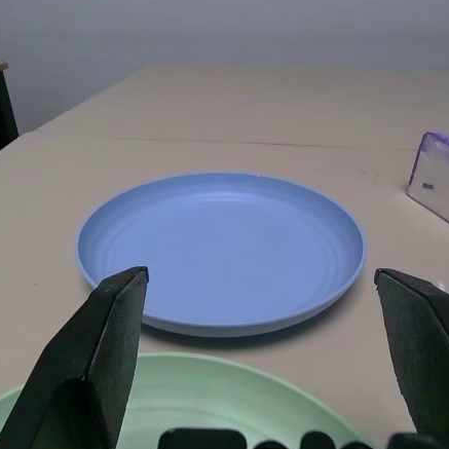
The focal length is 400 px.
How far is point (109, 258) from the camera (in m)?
0.265
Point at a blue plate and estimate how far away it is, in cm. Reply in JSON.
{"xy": [247, 254], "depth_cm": 27.8}
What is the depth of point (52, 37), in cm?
144.6
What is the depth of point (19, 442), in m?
0.063
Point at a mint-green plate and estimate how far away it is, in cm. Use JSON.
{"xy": [180, 388], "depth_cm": 18.7}
